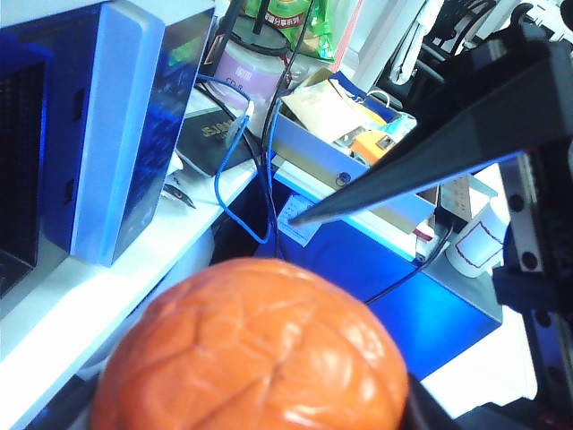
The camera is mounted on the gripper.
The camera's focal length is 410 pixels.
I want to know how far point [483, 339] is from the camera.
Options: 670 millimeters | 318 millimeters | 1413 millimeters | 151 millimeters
670 millimeters
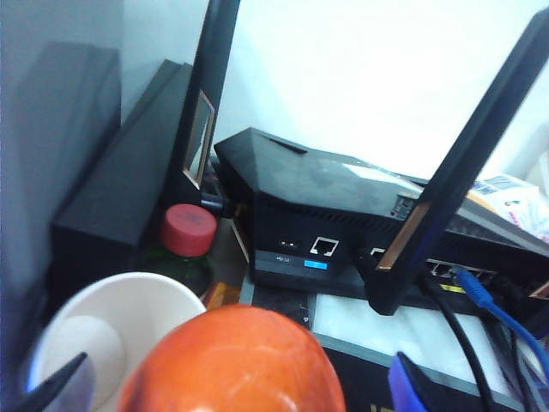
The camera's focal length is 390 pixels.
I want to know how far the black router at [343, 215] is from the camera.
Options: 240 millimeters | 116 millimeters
240 millimeters
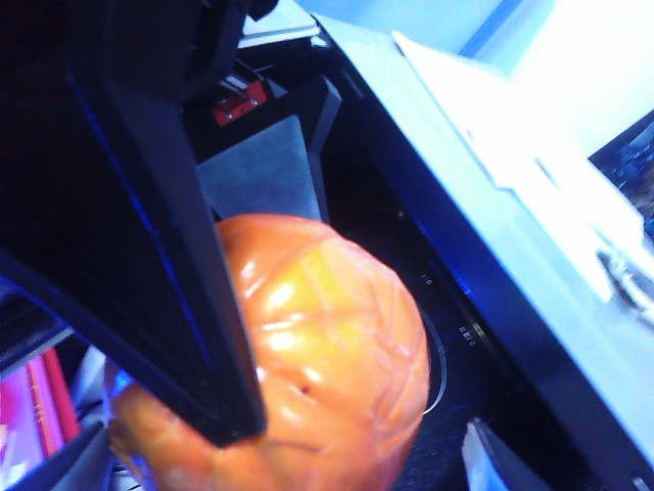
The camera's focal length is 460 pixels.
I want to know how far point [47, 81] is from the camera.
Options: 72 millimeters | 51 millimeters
72 millimeters
